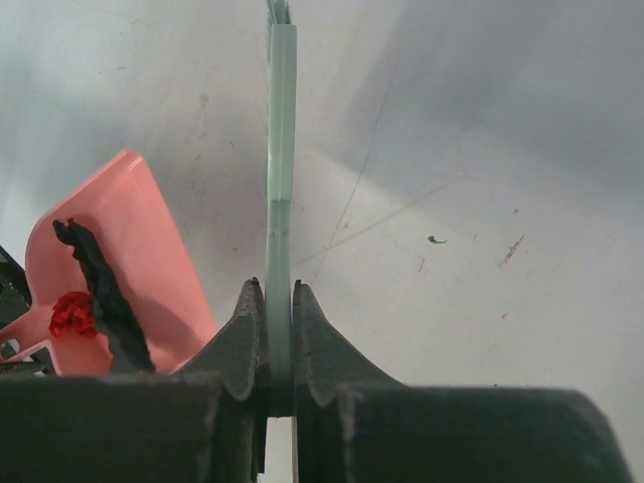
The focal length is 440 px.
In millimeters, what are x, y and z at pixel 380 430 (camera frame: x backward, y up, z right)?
(-32, -14, 4)

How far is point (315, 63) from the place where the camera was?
0.341m

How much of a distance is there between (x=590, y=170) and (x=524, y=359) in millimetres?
118

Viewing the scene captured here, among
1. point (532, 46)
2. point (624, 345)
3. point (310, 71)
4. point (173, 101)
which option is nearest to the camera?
point (624, 345)

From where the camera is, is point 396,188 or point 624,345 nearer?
point 624,345

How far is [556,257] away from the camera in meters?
0.269

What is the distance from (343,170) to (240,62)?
0.462ft

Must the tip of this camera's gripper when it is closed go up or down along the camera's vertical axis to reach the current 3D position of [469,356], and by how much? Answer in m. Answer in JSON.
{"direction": "down", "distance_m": 0.057}

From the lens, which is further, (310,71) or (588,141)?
(310,71)

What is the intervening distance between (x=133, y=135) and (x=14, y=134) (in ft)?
0.694

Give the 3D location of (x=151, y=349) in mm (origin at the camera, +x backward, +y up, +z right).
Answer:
(-283, -73, -115)

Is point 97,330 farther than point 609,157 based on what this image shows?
Yes

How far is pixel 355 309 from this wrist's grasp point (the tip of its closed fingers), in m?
0.175

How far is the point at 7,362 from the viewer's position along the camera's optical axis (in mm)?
305

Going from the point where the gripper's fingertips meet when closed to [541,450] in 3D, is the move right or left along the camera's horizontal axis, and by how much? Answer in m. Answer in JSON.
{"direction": "right", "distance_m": 0.029}

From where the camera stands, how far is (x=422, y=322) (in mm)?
298

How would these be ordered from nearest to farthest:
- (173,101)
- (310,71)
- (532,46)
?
(532,46), (310,71), (173,101)

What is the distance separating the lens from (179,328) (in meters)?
0.277

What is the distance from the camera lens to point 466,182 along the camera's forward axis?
0.959 feet

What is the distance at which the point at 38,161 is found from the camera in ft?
1.574

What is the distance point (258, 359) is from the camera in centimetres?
8.3

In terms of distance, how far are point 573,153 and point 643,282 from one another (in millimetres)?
82

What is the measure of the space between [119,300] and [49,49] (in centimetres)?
37.9

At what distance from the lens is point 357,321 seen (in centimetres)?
31.6

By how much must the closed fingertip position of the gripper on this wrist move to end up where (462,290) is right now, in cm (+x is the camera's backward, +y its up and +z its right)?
(-14.0, -1.5, 10.4)

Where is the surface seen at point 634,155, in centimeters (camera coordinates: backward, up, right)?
(-25.7, 4.9, 17.5)

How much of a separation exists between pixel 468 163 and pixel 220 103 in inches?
8.50
